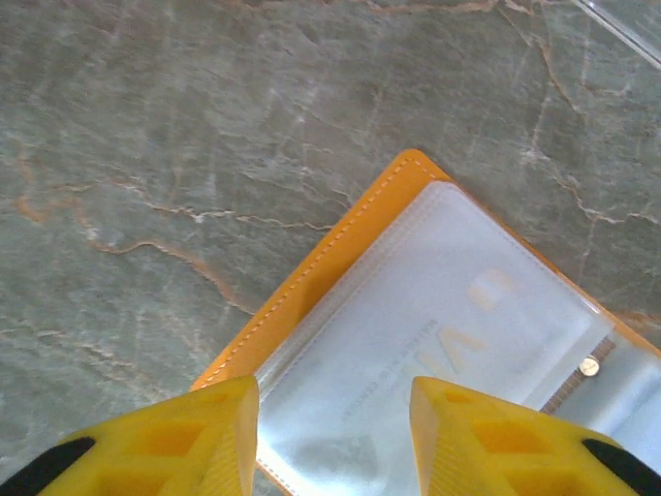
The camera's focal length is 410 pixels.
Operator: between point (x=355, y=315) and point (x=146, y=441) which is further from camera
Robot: Point (x=355, y=315).
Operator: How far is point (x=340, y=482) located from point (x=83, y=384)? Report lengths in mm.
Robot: Approximately 92 mm.
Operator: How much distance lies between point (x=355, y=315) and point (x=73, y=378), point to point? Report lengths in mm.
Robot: Approximately 100 mm.
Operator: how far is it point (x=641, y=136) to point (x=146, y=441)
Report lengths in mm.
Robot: Approximately 151 mm.
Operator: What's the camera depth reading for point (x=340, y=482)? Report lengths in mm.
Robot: Approximately 115 mm.
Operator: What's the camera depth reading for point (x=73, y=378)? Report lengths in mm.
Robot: Approximately 137 mm.
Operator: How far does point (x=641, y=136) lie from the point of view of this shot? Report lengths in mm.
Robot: Approximately 121 mm.
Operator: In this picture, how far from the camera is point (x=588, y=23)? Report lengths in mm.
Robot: Approximately 126 mm.
